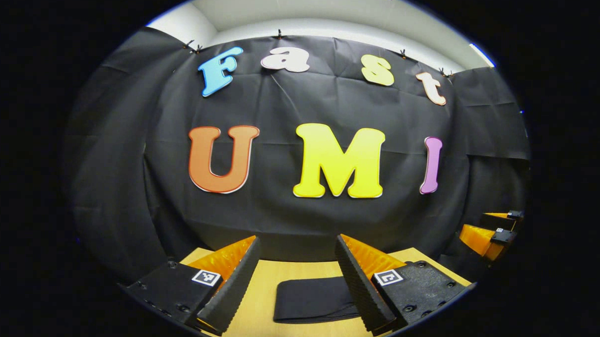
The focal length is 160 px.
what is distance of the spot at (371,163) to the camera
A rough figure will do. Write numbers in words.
Fifty-nine centimetres
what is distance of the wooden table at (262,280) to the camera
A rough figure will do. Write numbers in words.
Forty-two centimetres
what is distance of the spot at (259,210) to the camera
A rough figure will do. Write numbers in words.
Fifty-six centimetres
